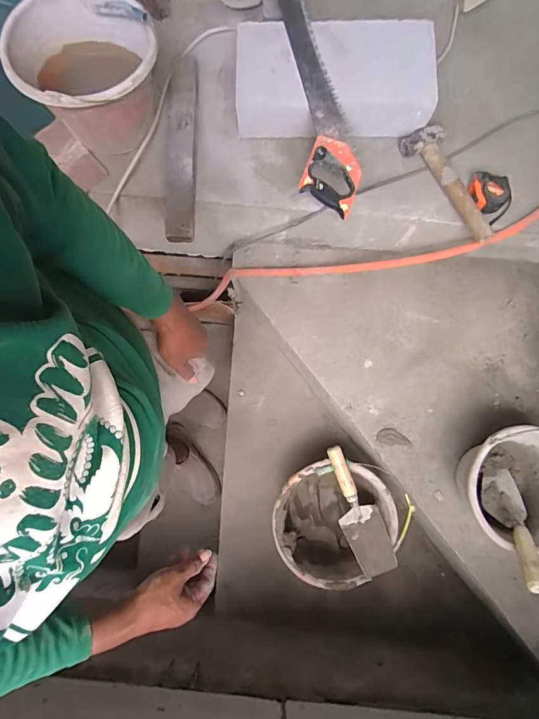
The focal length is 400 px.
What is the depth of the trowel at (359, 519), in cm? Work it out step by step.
Opposite edges: (327, 449), (386, 572)
Physical size parallel to the image plane ~ 31.6 cm
Size in the image = sqrt((386 - 327)**2 + (572 - 449)**2) = 136 px
Distance = focal length * physical size / size in the image = 400 * 31.6 / 136 = 92.9 cm
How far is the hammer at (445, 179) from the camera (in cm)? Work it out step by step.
Opposite edges: (423, 127), (480, 242)
Physical size parallel to the image plane ~ 28.0 cm
Size in the image = sqrt((480 - 423)**2 + (242 - 127)**2) = 128 px
Distance = focal length * physical size / size in the image = 400 * 28.0 / 128 = 87.5 cm
